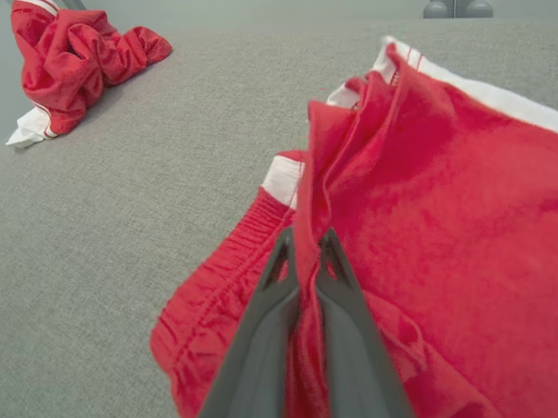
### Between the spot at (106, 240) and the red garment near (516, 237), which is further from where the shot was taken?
The spot at (106, 240)

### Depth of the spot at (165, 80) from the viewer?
368 millimetres

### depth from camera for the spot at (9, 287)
261 millimetres

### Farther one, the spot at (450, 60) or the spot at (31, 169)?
The spot at (31, 169)

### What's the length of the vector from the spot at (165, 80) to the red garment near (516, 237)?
346 millimetres

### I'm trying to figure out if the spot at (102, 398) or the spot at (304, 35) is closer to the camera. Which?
The spot at (102, 398)

